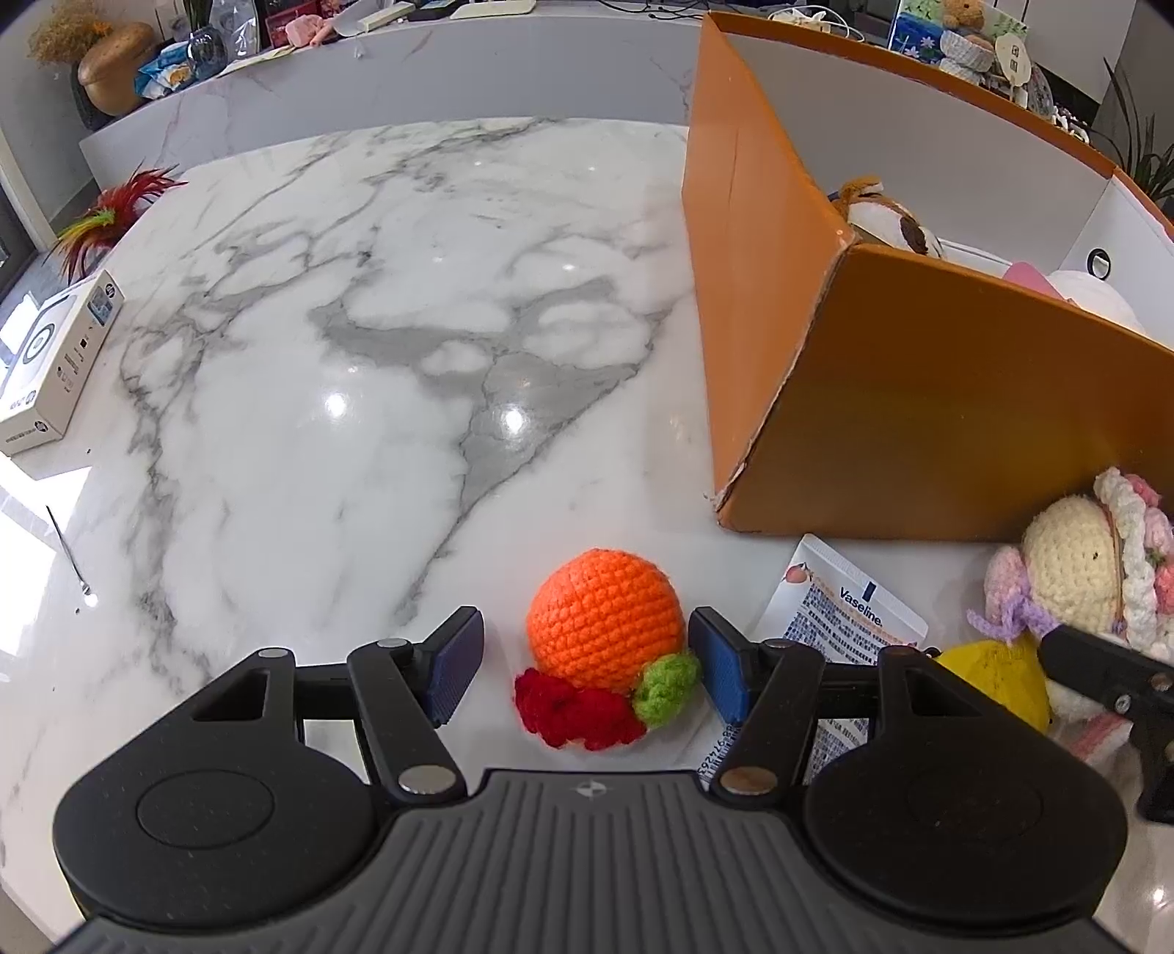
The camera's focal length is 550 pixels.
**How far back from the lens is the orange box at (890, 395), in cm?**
Around 11 cm.

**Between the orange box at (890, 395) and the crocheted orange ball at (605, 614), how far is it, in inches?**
Estimated: 3 in.

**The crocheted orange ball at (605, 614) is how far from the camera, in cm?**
Looks like 13 cm.

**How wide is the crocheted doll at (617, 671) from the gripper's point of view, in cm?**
Probably around 4 cm.

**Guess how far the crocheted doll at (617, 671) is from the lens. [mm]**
The depth is 125 mm.

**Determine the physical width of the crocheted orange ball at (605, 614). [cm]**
Something like 4 cm.

